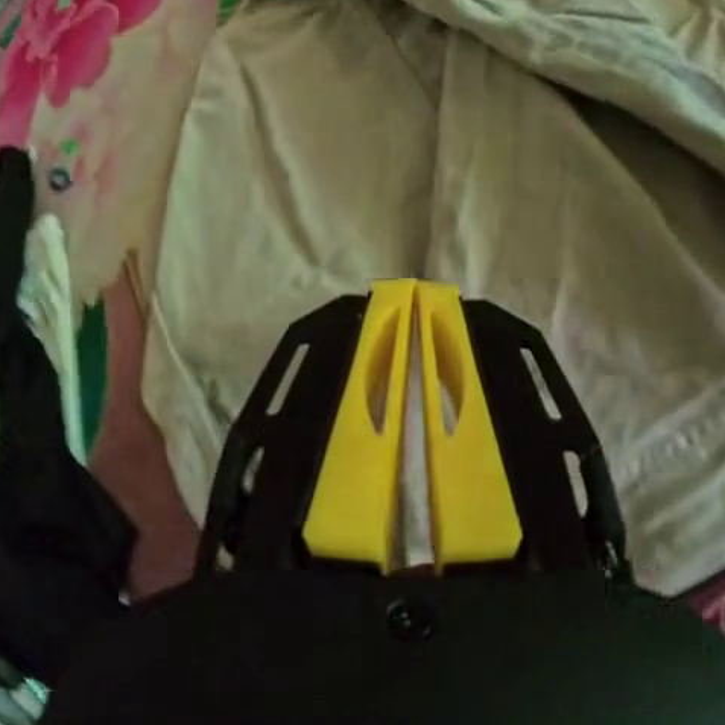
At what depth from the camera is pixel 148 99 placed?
34.0cm

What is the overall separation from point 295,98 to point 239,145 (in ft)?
0.16

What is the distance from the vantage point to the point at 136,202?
337mm

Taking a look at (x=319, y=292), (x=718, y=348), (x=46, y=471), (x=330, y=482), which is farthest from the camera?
(x=46, y=471)

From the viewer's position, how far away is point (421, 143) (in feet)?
0.73

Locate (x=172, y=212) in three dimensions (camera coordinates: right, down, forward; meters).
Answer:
(-0.132, -0.098, 0.268)

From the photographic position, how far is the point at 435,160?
218mm

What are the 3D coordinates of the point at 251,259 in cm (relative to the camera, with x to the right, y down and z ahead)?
(-6.8, -6.1, 25.2)

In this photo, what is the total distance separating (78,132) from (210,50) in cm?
24.0

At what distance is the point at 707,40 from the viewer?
0.15m

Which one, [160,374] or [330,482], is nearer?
[330,482]

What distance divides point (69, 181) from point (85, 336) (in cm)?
18.5

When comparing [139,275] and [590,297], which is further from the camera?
[139,275]

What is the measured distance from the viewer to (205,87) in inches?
10.47

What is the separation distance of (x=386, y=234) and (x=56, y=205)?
41.2cm

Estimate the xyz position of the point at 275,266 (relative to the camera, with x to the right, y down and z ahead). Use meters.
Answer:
(-0.051, -0.055, 0.245)

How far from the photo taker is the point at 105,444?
13.80 inches

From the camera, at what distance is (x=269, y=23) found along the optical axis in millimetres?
260

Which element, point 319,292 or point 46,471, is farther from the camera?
point 46,471

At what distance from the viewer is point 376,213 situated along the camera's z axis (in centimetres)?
23.2

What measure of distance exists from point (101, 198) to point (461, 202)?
1.176 ft

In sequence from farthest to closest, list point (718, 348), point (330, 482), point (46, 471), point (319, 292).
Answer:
point (46, 471), point (319, 292), point (718, 348), point (330, 482)
